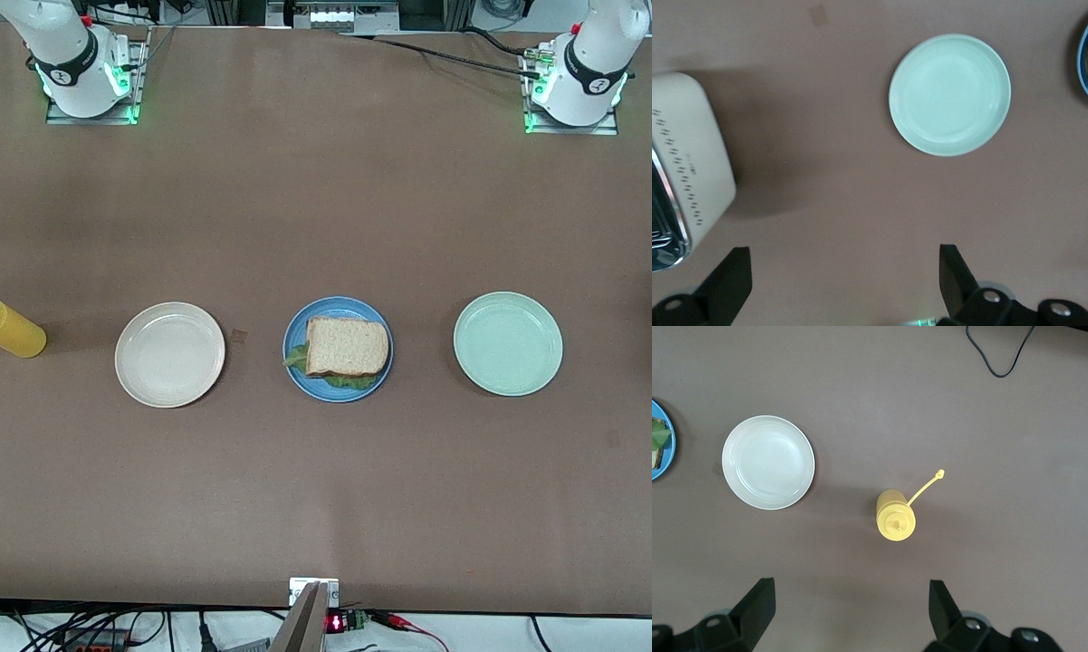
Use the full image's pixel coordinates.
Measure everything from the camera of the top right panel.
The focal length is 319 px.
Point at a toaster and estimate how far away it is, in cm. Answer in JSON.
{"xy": [664, 170], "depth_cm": 38.5}
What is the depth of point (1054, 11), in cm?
50.5
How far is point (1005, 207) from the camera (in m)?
0.60
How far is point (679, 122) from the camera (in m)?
0.43
